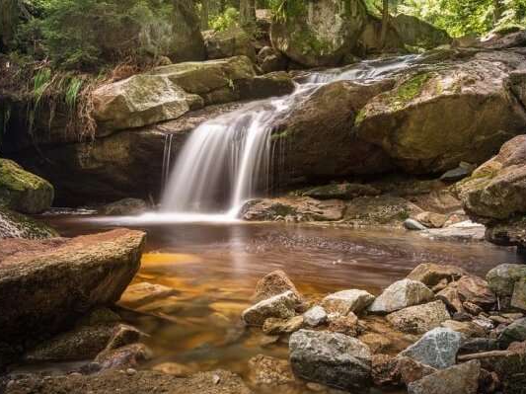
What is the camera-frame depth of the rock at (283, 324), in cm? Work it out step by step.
Edges: (262, 327), (304, 323)
True size across the line of sight ≈ 31.0 cm
Apparent size = √((304 - 262)² + (327 - 323)²) = 42 px
Focal length ≈ 450 px
Depth = focal length × true size / apparent size = 450 × 31.0 / 42 = 332.1 cm
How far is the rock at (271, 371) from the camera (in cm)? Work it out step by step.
Edges: (249, 369), (290, 369)
True size across the line of sight ≈ 24.9 cm
Apparent size = 290 - 249 = 41 px
Depth = focal length × true size / apparent size = 450 × 24.9 / 41 = 273.3 cm
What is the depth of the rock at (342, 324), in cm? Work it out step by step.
Edges: (328, 326), (360, 326)
True size across the line of sight ≈ 23.1 cm
Apparent size = 360 - 328 = 32 px
Depth = focal length × true size / apparent size = 450 × 23.1 / 32 = 324.8 cm
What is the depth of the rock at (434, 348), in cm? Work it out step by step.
Edges: (400, 352), (458, 352)
True size across the line of sight ≈ 33.4 cm
Apparent size = 458 - 400 = 58 px
Depth = focal length × true size / apparent size = 450 × 33.4 / 58 = 259.1 cm
